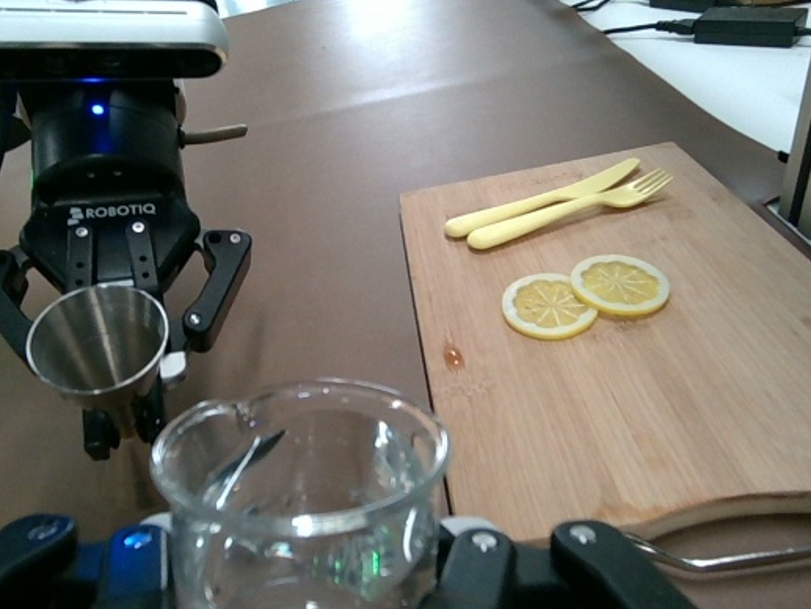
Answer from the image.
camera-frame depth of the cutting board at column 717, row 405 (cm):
29
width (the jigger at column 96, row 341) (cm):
5
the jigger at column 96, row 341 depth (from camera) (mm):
245
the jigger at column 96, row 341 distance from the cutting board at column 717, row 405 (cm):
29
